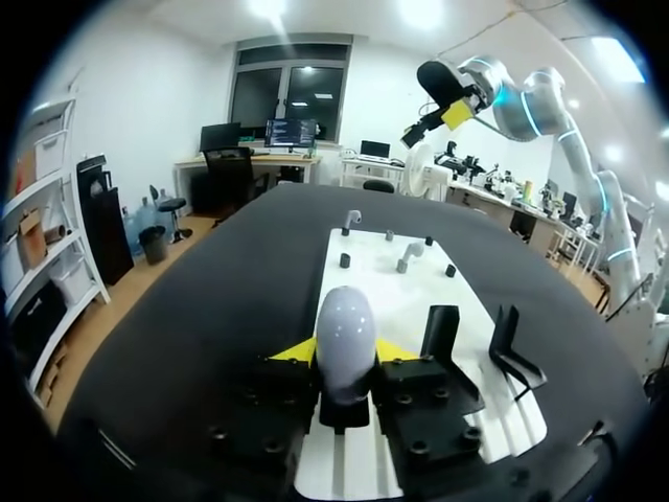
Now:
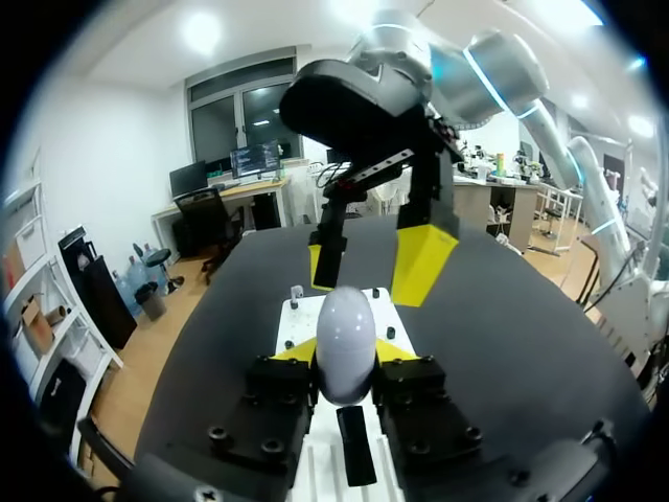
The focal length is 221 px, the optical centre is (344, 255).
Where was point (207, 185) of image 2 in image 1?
[238, 146]
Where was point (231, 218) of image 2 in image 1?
[255, 181]
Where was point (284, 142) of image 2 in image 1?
[321, 125]
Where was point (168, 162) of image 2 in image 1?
[203, 118]
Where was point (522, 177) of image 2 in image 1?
[544, 210]
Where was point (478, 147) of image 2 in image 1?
[507, 173]
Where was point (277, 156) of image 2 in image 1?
[313, 134]
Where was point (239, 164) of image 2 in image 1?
[274, 134]
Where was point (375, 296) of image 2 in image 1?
[427, 244]
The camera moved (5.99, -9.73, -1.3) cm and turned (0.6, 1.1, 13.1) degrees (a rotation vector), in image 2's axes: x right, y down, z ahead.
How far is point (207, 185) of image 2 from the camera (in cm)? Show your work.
Same point in image 1: (238, 146)
Lens distortion: too large to triangulate
Depth by eye ≈ 214.9 cm
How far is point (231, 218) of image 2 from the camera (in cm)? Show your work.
Same point in image 1: (255, 181)
Lens distortion: too large to triangulate
Depth by eye ≈ 166.8 cm
